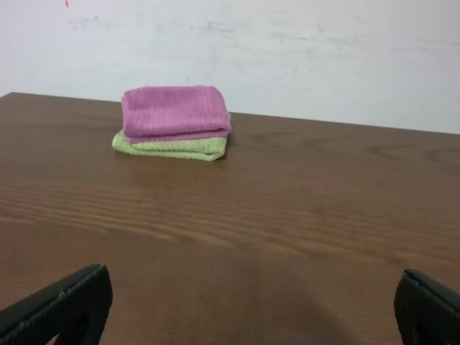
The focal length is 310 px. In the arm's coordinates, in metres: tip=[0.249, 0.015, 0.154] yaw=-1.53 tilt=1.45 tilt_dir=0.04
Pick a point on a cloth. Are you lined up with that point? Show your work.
Cloth: at (171, 113)
Going straight down, the gripper lands: below the picture
Error right in the picture: about -0.117 m
Error up in the picture: about 0.377 m
Picture right, in the arm's axes = (cos(yaw), sin(yaw)) = (cos(-1.53), sin(-1.53)) = (0.041, -0.999)
Picture up, in the arm's axes = (-sin(yaw), cos(yaw)) = (0.999, 0.041)
Move = error right * picture right + error up * picture up = -0.117 * (0.041, -0.999) + 0.377 * (0.999, 0.041) = (0.372, 0.132) m
Goal = tip + move = (0.249, 0.015) + (0.372, 0.132) = (0.621, 0.147) m
Length of the move = sqrt(0.372^2 + 0.132^2) = 0.395 m
Lined up (within 0.02 m)? 0.395 >= 0.02, so no
